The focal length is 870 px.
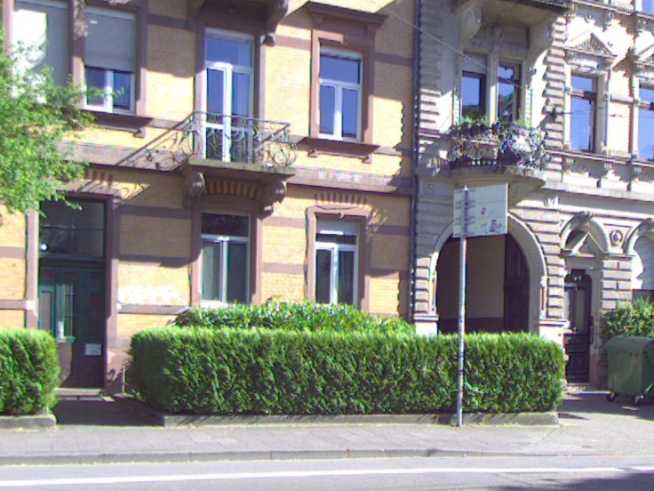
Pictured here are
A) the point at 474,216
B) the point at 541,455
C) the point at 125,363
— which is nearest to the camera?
the point at 541,455

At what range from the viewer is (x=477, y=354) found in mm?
14236

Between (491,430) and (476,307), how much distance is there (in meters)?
12.0

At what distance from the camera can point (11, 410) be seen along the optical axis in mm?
12119

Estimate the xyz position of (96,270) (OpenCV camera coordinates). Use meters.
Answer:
(-4.63, 0.52, 18.00)

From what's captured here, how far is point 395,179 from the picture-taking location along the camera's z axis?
20.3 meters

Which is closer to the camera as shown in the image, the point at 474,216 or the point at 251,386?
the point at 251,386

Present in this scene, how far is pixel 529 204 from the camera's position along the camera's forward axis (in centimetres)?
2150

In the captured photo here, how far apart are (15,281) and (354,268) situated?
23.4 ft

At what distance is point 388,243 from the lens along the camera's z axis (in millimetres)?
20184

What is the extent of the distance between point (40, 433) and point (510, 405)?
7.49 m

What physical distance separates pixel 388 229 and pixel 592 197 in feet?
19.4

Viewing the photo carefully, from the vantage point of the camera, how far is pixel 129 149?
18123 millimetres

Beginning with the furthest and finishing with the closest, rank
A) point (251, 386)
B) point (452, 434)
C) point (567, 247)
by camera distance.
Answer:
1. point (567, 247)
2. point (251, 386)
3. point (452, 434)

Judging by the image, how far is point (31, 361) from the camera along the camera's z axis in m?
12.2

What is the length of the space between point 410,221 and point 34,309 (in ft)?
27.5

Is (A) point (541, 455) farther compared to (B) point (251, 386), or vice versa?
(B) point (251, 386)

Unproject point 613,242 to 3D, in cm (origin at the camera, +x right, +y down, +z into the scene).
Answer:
(751, -9, 2266)

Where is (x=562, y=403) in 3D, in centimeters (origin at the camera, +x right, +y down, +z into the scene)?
(470, 301, 1699)

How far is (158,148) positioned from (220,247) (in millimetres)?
2311

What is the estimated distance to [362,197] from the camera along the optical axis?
65.7 feet

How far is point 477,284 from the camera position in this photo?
24.6 meters

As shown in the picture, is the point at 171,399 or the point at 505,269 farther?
the point at 505,269
